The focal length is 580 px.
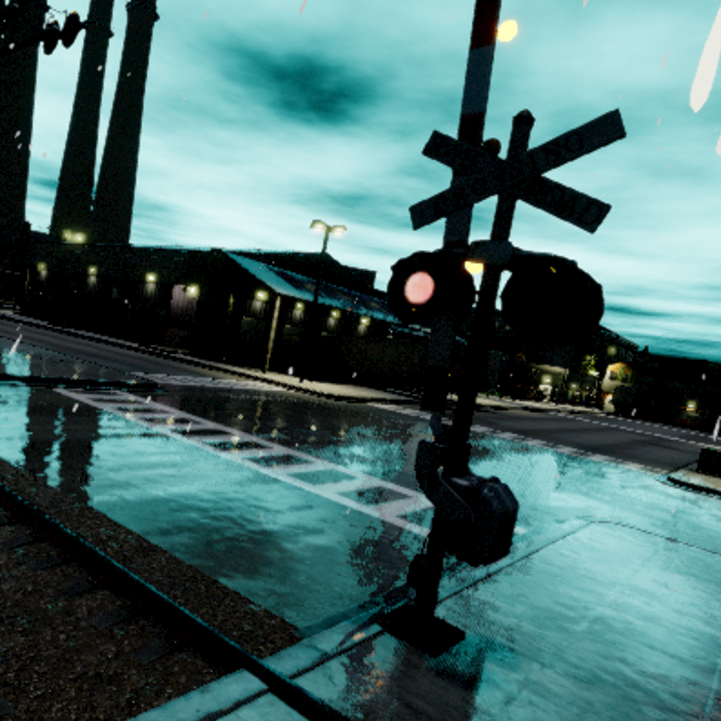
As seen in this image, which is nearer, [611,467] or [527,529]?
[527,529]

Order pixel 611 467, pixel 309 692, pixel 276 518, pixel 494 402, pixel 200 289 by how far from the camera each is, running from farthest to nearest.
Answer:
pixel 494 402 → pixel 200 289 → pixel 611 467 → pixel 276 518 → pixel 309 692

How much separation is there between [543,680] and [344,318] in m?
50.1

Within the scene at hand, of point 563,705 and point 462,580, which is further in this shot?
point 462,580

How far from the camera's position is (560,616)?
7.24 meters

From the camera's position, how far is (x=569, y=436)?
121ft

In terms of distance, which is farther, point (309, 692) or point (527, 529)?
point (527, 529)

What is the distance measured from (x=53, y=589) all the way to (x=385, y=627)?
3.32 m

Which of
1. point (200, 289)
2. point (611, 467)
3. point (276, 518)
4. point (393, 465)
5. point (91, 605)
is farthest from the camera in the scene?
point (200, 289)

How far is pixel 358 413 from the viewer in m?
27.8

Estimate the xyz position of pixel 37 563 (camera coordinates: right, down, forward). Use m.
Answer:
(-3.44, 2.17, 5.65)

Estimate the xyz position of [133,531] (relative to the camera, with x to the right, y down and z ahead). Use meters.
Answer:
(-3.13, 2.36, 7.50)

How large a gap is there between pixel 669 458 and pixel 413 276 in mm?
33681

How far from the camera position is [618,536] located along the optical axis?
12.1m

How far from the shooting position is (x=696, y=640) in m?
7.48

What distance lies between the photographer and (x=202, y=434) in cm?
1505

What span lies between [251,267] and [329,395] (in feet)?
45.0

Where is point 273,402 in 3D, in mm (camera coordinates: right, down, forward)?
(-4010, 1938, 25551)

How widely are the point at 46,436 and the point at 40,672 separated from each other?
340 inches

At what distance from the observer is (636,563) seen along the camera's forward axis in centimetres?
1034

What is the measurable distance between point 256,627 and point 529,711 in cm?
249

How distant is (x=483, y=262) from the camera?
578 cm

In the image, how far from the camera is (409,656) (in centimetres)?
540
